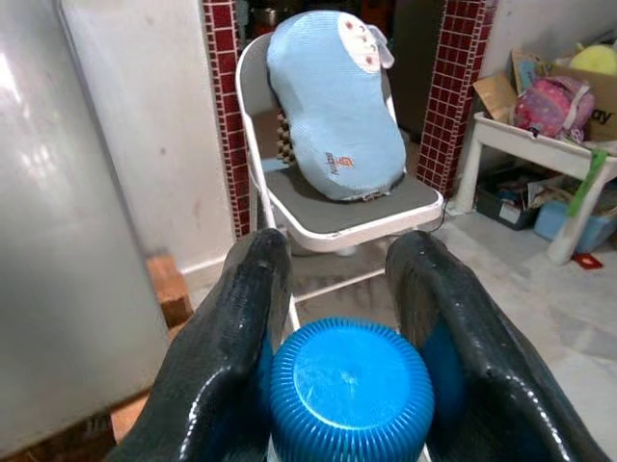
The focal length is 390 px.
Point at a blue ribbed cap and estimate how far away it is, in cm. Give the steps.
Pixel: (349, 388)
Opposite edges: (270, 389), (432, 389)
Span in the image = 432 - 270 = 162 px
True span ≈ 2.7 cm
Depth = focal length · true span / span in the image = 390 · 2.7 / 162 = 6.5 cm
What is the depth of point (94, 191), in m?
0.538
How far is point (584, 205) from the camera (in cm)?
124.1
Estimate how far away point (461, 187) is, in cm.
161.9
